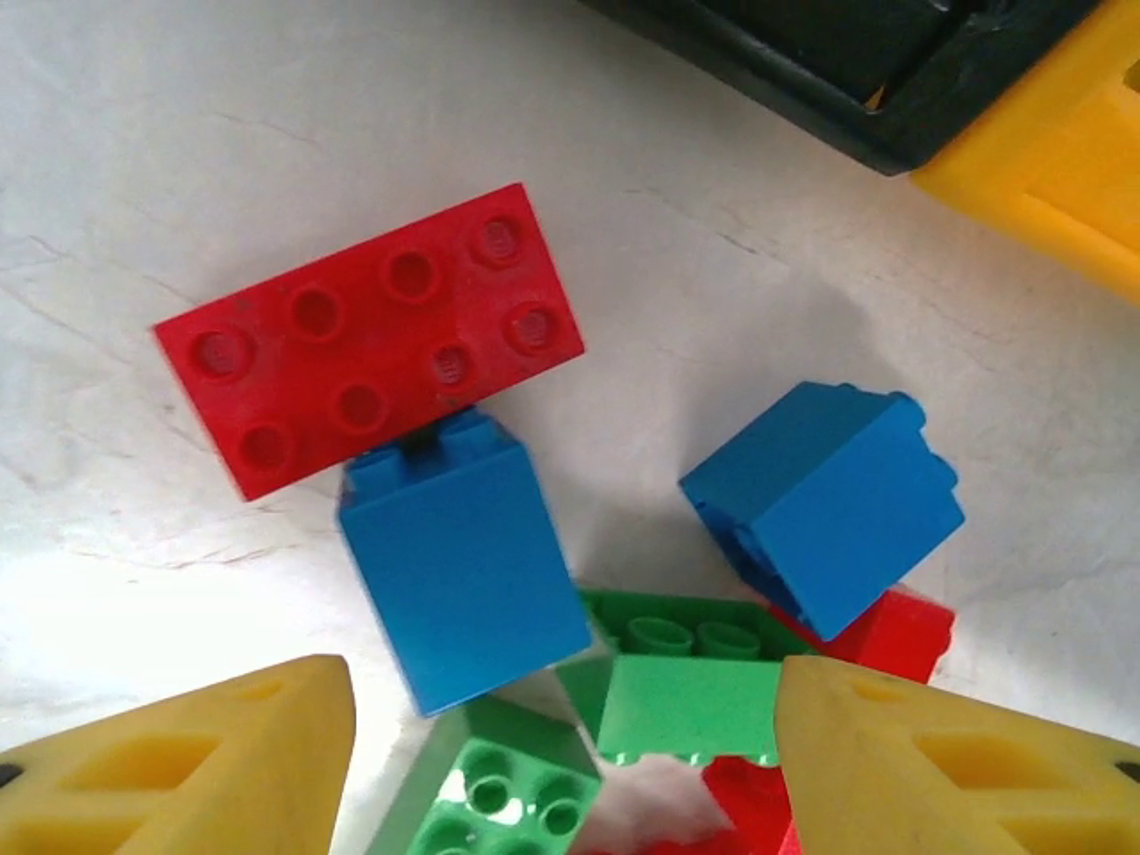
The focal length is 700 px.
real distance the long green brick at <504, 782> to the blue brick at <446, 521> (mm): 56
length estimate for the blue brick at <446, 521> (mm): 45
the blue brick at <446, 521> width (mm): 30
